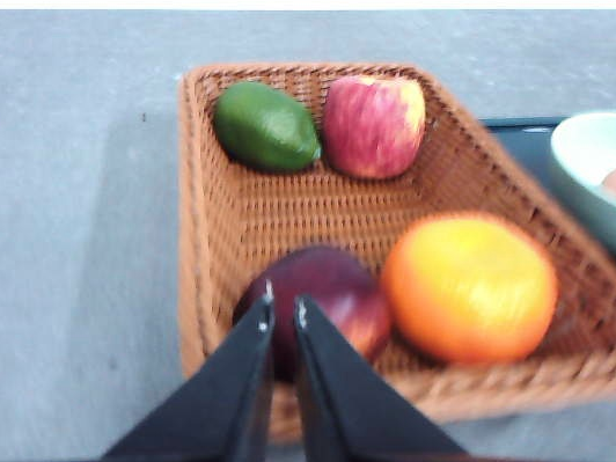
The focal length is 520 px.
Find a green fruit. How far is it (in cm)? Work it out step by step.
Position in the image: (265, 129)
Edge pixels: (217, 104), (318, 155)
Size in pixels = sqrt((318 - 217)^2 + (155 - 104)^2) = 113 px
Physical size ≈ 7.9 cm
Distance = focal length * physical size / size in pixels = 520 * 7.9 / 113 = 36.4 cm
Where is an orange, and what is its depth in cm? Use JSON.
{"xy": [468, 281], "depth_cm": 22.6}
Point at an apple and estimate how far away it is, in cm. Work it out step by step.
Position in the image: (373, 116)
Edge pixels: (322, 127), (424, 127)
Size in pixels = 424 - 322 = 102 px
Physical size ≈ 6.8 cm
Distance = focal length * physical size / size in pixels = 520 * 6.8 / 102 = 34.7 cm
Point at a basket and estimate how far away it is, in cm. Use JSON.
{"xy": [244, 218], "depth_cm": 34.0}
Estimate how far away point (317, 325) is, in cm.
10.8
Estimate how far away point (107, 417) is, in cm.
24.0
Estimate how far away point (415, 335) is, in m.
0.236
